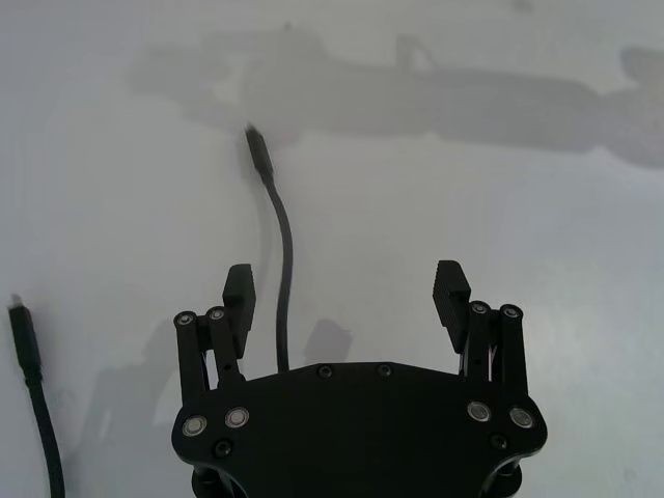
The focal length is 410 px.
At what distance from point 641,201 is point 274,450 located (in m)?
0.34

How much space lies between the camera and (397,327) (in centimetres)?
21.8

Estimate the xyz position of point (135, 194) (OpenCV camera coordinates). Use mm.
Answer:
(-108, -26, 222)

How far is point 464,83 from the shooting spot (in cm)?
31.6

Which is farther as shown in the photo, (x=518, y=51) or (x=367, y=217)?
(x=518, y=51)

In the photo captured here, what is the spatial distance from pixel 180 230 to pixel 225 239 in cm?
2.4

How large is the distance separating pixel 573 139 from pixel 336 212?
21.4cm

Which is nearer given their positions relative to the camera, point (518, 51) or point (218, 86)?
point (218, 86)

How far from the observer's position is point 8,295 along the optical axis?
19.0 cm

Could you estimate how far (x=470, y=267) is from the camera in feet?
0.81

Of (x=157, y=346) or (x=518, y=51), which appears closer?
(x=157, y=346)

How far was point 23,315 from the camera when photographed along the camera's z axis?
0.597 ft

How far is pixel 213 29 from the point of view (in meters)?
0.28

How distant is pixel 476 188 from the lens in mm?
274

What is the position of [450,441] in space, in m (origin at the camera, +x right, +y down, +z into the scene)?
(0.027, 0.045, 0.092)

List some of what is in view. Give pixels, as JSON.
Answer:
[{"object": "data cable", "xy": [287, 243]}]

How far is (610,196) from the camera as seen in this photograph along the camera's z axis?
30.3cm

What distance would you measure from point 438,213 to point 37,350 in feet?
0.73
